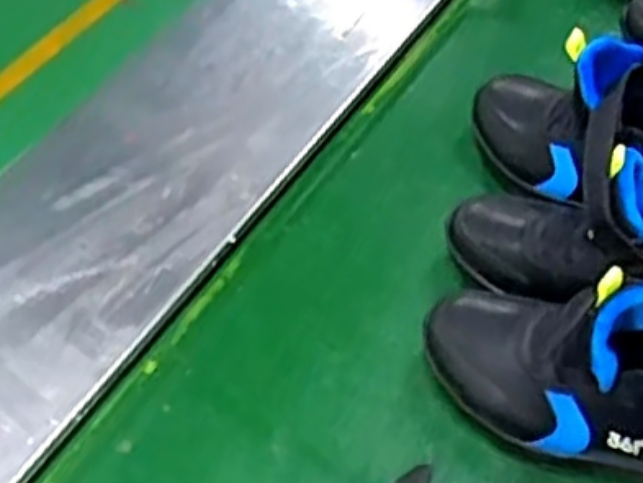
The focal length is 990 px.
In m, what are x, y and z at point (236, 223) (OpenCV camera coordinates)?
(-0.074, -0.018, 0.886)

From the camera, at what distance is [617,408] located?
656 millimetres

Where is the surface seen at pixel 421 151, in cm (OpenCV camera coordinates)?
(9.7, -8.8, 95.6)

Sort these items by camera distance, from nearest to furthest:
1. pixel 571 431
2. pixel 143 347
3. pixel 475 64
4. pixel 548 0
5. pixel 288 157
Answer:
pixel 571 431
pixel 143 347
pixel 288 157
pixel 475 64
pixel 548 0

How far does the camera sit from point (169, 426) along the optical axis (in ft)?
2.595

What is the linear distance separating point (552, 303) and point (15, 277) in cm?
44.7

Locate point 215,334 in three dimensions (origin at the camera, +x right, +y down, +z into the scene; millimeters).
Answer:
(-87, 75, 843)

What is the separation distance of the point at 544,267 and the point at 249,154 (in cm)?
31.5

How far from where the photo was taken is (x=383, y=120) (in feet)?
3.259

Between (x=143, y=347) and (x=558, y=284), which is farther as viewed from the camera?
(x=143, y=347)

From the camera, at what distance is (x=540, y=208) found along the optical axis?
0.823 metres

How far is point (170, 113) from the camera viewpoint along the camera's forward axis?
3.261 feet

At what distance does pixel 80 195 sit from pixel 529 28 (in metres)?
0.517

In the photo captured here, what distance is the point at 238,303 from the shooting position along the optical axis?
2.826ft

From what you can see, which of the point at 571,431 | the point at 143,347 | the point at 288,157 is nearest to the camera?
the point at 571,431

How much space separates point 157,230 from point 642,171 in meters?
0.419

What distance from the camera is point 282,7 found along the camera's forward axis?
1102 mm

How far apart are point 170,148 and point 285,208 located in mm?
129

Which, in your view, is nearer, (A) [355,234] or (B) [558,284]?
(B) [558,284]

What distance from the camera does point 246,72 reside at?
1.027 metres

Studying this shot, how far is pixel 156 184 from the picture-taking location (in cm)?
92.6

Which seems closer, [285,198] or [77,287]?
[77,287]

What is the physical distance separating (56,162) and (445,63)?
40.8 centimetres
